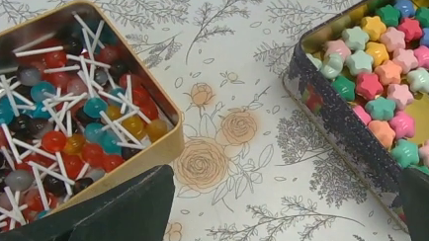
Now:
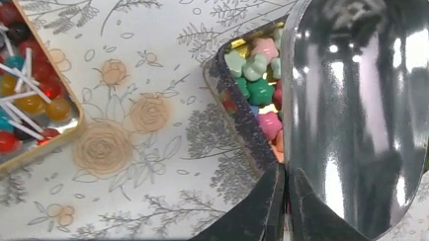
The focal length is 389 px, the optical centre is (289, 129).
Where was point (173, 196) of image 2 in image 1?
[275, 203]
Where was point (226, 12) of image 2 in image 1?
[294, 27]
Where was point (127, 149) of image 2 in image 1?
[223, 162]
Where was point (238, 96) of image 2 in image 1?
[322, 83]
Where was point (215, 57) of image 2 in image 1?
[293, 56]
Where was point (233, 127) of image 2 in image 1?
[322, 128]
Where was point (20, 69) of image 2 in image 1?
[123, 95]
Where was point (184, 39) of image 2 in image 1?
[259, 56]
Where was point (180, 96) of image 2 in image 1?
[265, 107]
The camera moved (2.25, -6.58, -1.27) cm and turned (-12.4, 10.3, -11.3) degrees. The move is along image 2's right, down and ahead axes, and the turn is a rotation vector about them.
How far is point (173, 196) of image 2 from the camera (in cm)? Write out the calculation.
Same point in image 1: (275, 203)
Lens distortion: small
With the camera's turn undone = (275, 203) rotated by (12.4, -10.3, 11.3) degrees = (199, 108)
Shift in y = 108 - 196 = -88 px
Pixels from centre = 108 - 129 = -21 px
Depth = (focal length · move down - pixels from centre · move ahead) / shift = (389 · (-6.58) - (-21) · (-1.27)) / (-88) = (-2559.62 - 26.67) / (-88) = -2586.29 / (-88) = 29.4 cm
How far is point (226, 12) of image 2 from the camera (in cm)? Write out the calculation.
Same point in image 1: (294, 27)
Lens distortion: small
With the camera's turn undone = (294, 27) rotated by (12.4, -10.3, 11.3) degrees = (252, -75)
Shift in y = -75 - 12 = -87 px
Pixels from centre = -75 - 129 = -204 px
Depth = (focal length · move down - pixels from centre · move ahead) / shift = (389 · (-6.58) - (-204) · (-1.27)) / (-87) = (-2559.62 - 259.08) / (-87) = -2818.7 / (-87) = 32.4 cm
